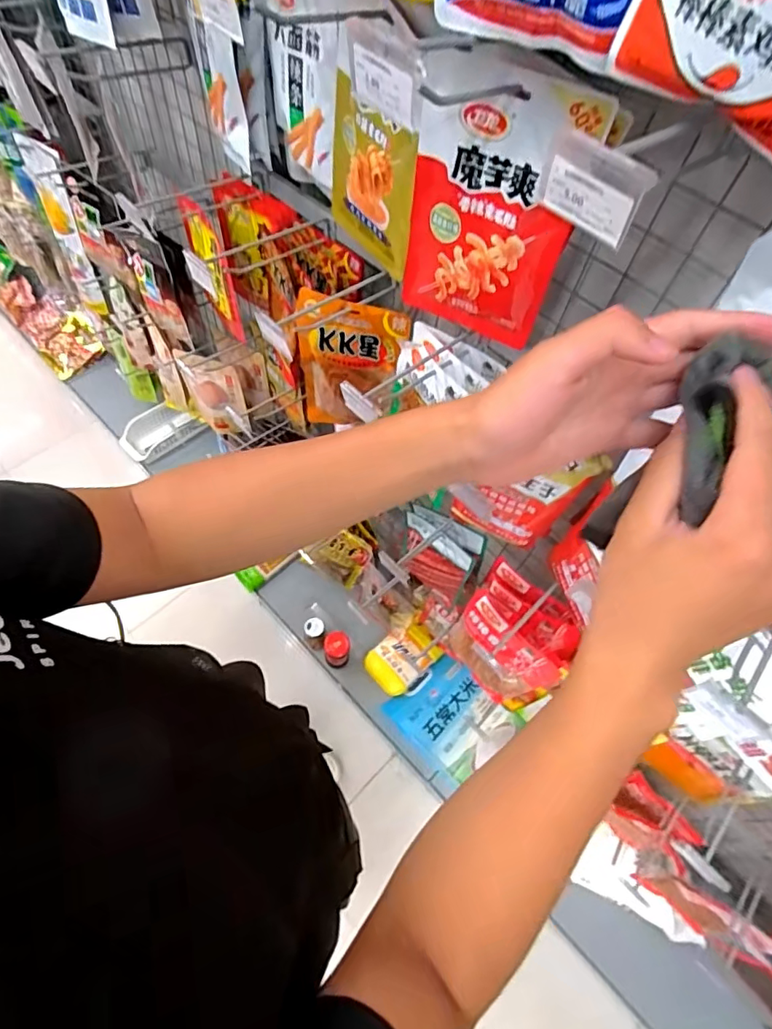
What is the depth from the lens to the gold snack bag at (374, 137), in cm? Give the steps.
Opposite edges: (385, 22), (372, 259)
Actual span across the view ≈ 29.2 cm
Span in the image = sqrt((385 - 372)^2 + (259 - 22)^2) = 237 px
Focal length ≈ 510 px
Depth = focal length * actual span / span in the image = 510 * 29.2 / 237 = 62.8 cm
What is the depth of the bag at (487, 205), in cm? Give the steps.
Opposite edges: (532, 93), (503, 345)
Actual span across the view ≈ 26.7 cm
Span in the image = sqrt((532 - 503)^2 + (345 - 93)^2) = 254 px
Depth = focal length * actual span / span in the image = 510 * 26.7 / 254 = 53.6 cm
